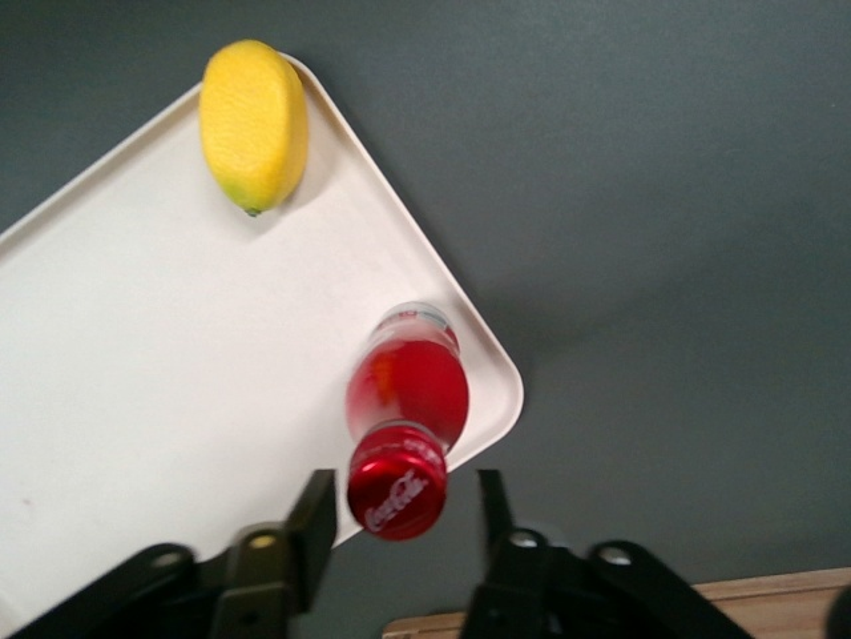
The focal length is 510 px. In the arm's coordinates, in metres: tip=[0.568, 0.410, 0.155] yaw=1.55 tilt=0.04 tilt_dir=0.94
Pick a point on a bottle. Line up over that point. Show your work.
Bottle: at (406, 392)
Spot straight below the gripper: (399, 496)
Gap right in the picture ≈ 0.002 m
Gap up in the picture ≈ 0.023 m
Picture right, in the arm's axes = (cos(yaw), sin(yaw)) = (cos(1.55), sin(1.55)) = (0.021, 1.000)
Picture up, in the arm's axes = (-sin(yaw), cos(yaw)) = (-1.000, 0.021)
Move = gap right × picture right + gap up × picture up = 0.002 × (0.021, 1.000) + 0.023 × (-1.000, 0.021) = (-0.023, 0.002) m
Target = tip + move = (0.568, 0.410) + (-0.023, 0.002) = (0.545, 0.412) m
Distance to move = √((-0.023)² + 0.002²) = 0.023 m
Lined up before moving (within 0.02 m)? 0.023 ≥ 0.02, so no
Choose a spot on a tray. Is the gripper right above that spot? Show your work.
Tray: at (181, 333)
Spot straight below the gripper: (399, 496)
Gap right in the picture ≈ -0.139 m
Gap up in the picture ≈ 0.024 m
Picture right, in the arm's axes = (cos(yaw), sin(yaw)) = (cos(1.55), sin(1.55)) = (0.021, 1.000)
Picture up, in the arm's axes = (-sin(yaw), cos(yaw)) = (-1.000, 0.021)
Move = gap right × picture right + gap up × picture up = -0.139 × (0.021, 1.000) + 0.024 × (-1.000, 0.021) = (-0.027, -0.138) m
Target = tip + move = (0.568, 0.410) + (-0.027, -0.138) = (0.541, 0.272) m
Distance to move = √((-0.027)² + (-0.138)²) = 0.141 m
Lined up (within 0.02 m)? 0.141 ≥ 0.02, so no
